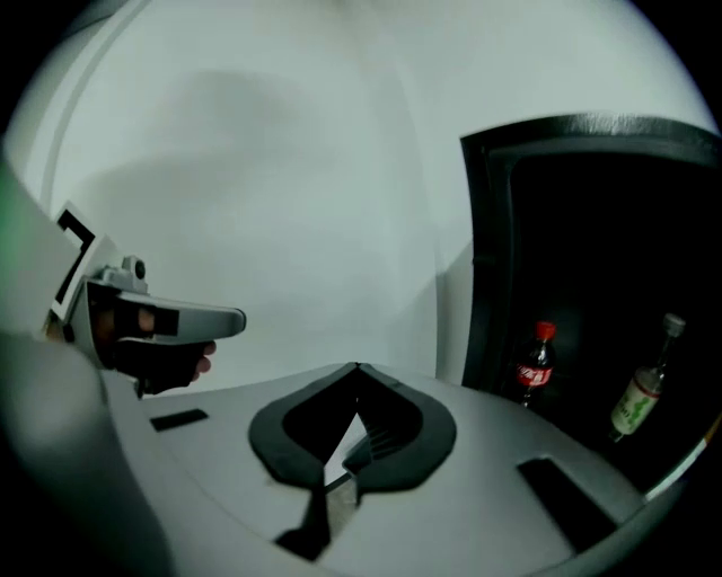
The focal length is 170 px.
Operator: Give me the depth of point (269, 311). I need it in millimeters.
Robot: The depth is 345 mm.
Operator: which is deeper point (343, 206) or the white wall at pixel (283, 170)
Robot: Point (343, 206) is farther.
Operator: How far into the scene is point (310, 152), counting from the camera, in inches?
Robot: About 13.9 in.
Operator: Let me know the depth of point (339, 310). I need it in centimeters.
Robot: Approximately 46.0 cm.
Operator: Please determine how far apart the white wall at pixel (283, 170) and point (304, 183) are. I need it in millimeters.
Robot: About 55 mm.
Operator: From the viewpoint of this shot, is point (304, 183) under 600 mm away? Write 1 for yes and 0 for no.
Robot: 1
